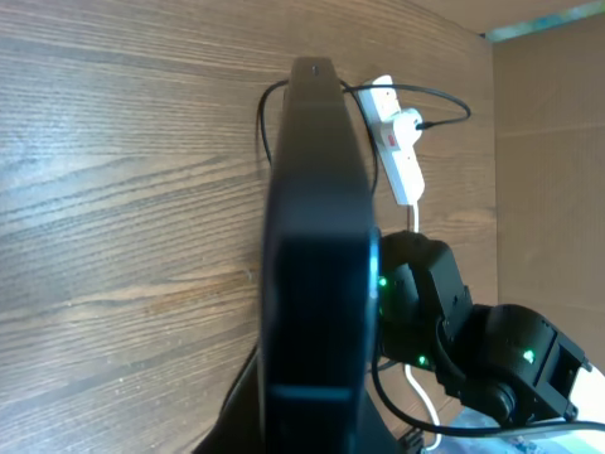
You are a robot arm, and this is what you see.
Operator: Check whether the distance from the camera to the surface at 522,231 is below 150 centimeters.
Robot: yes
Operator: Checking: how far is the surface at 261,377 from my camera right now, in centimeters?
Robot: 6.0 centimeters
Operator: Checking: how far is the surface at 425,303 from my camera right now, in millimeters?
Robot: 326 millimeters
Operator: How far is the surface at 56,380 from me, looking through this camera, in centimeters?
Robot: 33.1 centimeters
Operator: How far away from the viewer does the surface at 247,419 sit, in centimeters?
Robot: 6.2 centimeters
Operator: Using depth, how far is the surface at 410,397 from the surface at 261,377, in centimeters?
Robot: 75.6 centimeters
